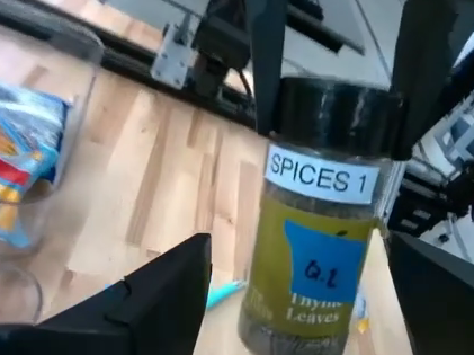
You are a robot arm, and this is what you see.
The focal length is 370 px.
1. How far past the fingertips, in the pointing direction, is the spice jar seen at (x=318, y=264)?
I'd say 0.2 in.
